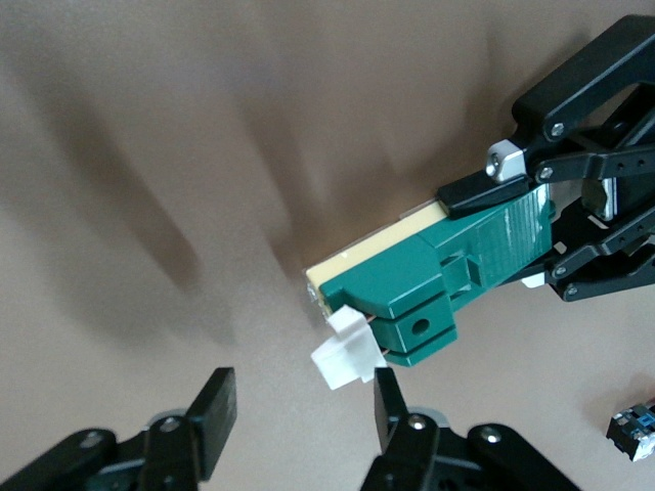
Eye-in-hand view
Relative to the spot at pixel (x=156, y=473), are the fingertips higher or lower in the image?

higher

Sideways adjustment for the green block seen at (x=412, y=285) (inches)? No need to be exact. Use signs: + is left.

-2

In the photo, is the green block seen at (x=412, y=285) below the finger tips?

no

